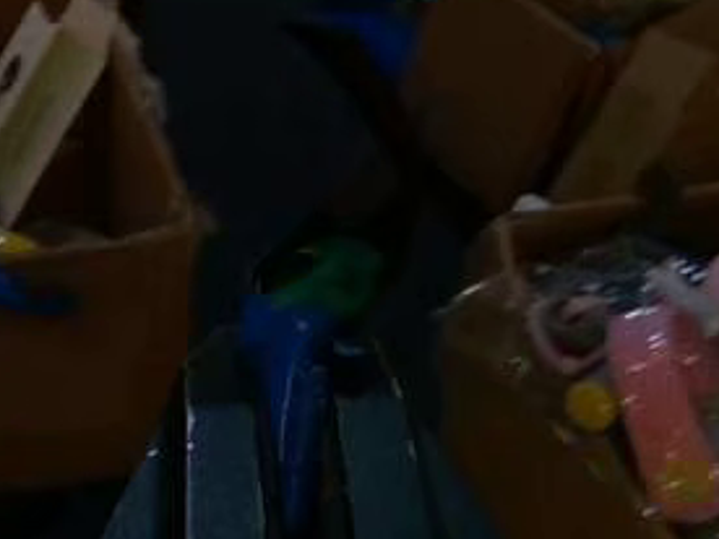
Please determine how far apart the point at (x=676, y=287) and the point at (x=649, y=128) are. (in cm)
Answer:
39.2
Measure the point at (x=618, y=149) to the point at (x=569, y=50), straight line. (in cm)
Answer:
12.1
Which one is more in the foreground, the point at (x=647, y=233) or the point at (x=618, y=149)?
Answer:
point at (x=647, y=233)
